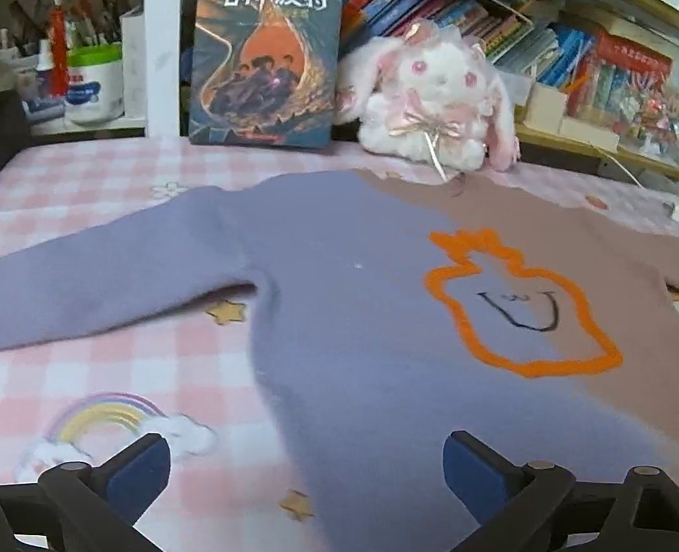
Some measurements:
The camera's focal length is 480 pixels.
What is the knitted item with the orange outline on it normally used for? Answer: Wearing to keep warm
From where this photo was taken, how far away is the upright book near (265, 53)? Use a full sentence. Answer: The upright book near (265, 53) appears at a camera distance of 19.5 inches.
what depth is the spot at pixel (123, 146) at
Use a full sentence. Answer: The photo places the spot at pixel (123, 146) at a depth of 20.2 inches.
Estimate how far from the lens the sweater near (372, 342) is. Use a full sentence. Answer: The sweater near (372, 342) lies at roughly 11.2 inches from the camera.
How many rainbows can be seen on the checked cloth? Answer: One
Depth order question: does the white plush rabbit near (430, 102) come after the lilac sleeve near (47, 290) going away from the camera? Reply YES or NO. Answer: YES
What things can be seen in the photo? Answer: A two-tone sweater lies on a pink and white checked cloth, with a book, a plush rabbit and cluttered shelves behind it.
